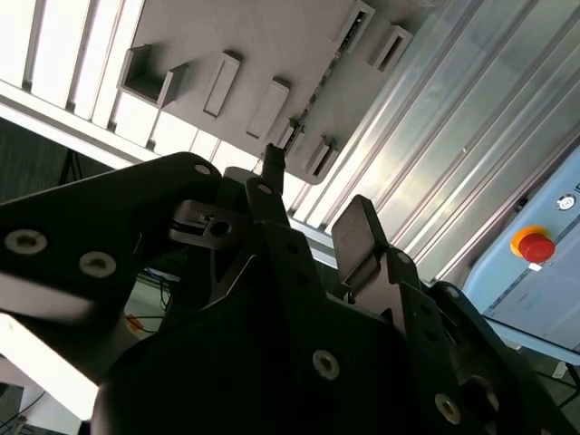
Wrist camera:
### Pick the farther one: pixel x=300, y=303 or the red button near x=535, y=245.
[1] the red button near x=535, y=245
[2] pixel x=300, y=303
[1]

### From this vantage point, how far off is pixel x=525, y=220?
[1] 138.5 centimeters
[2] 69.8 centimeters
[3] 35.2 centimeters
[3]

### Work out whether the holder plate near x=227, y=27 or pixel x=480, y=182 is the more distant one.
[1] pixel x=480, y=182
[2] the holder plate near x=227, y=27
[1]

### Looking at this photo, is pixel x=61, y=300 farther from the camera than pixel x=452, y=168?
[1] No
[2] Yes
[1]

### Estimate how far from the lens pixel x=316, y=223 is.
[1] 39.8 centimeters
[2] 69.1 centimeters
[1]

### How much distance separates the camera from pixel x=156, y=73?
[1] 16.8 centimeters
[2] 59.4 centimeters
[3] 31.6 centimeters
[3]

